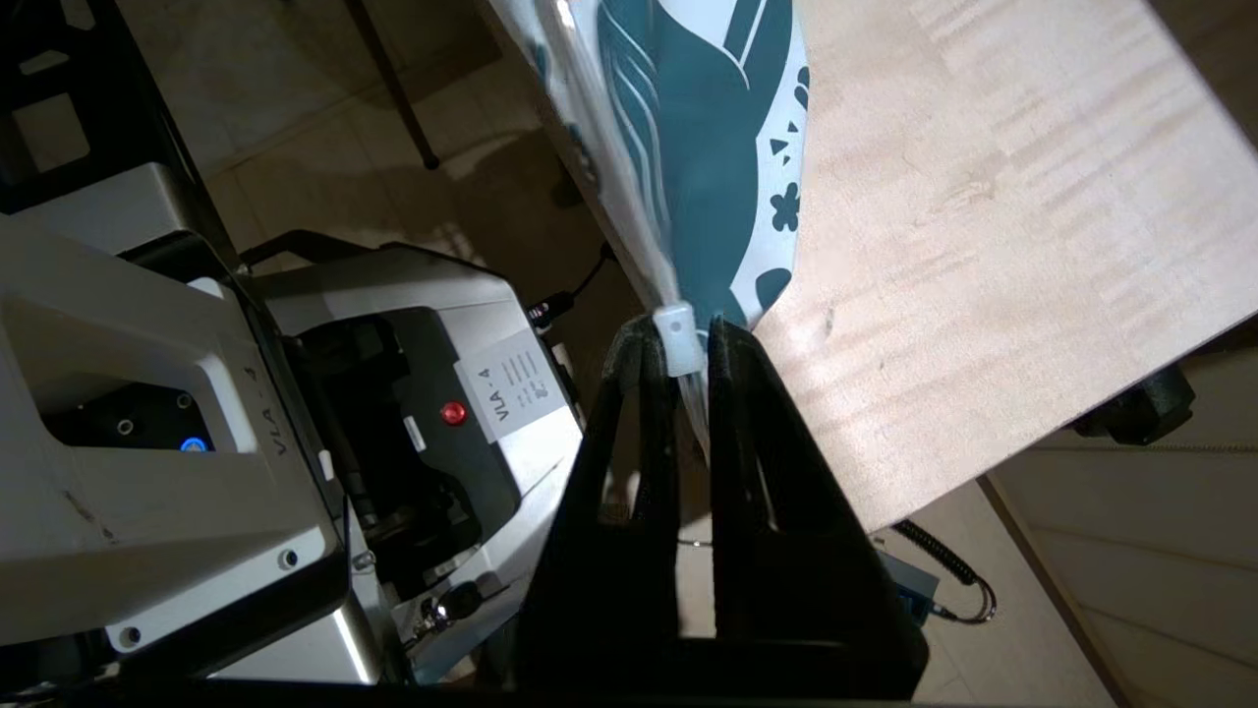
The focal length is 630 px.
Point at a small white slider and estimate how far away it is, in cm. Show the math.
Pixel: (680, 352)
Endpoints: (669, 305), (689, 374)
Span in pixels = sqrt((689 - 669)^2 + (374 - 305)^2) = 72 px
Real span: about 1.3 cm
Distance = focal length * real span / span in pixels = 630 * 1.3 / 72 = 11.4 cm
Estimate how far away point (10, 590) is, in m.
0.209
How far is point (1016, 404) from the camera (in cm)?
21.6
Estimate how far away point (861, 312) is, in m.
0.221
